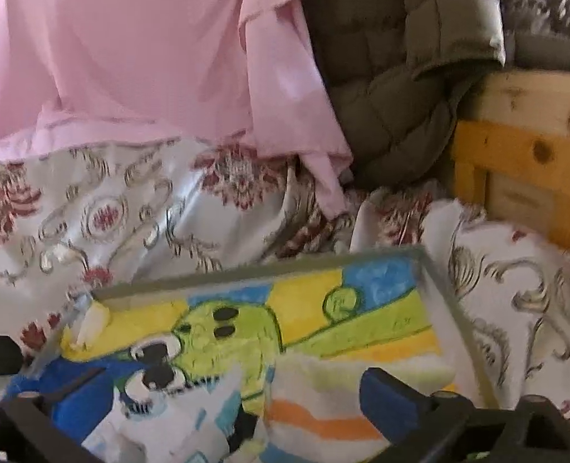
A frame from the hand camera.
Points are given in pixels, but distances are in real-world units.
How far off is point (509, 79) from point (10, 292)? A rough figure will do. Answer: A straight line from point (10, 292) to point (509, 79) would be 657 millimeters long.
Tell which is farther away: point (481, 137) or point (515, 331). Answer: Comparing how far point (481, 137) and point (515, 331) are from the camera, the farther is point (481, 137).
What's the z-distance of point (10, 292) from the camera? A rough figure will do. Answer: Point (10, 292) lies at roughly 402 millimeters from the camera.
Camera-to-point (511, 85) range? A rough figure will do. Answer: In camera coordinates, point (511, 85) has a depth of 433 millimeters.
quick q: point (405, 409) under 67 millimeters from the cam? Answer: No.
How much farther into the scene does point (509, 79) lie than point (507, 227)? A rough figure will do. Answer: Point (509, 79) is more remote from the camera than point (507, 227) by 103 millimeters.
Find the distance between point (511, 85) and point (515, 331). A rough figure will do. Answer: Measured in 3D, the distance from point (511, 85) to point (515, 331) is 334 millimeters.
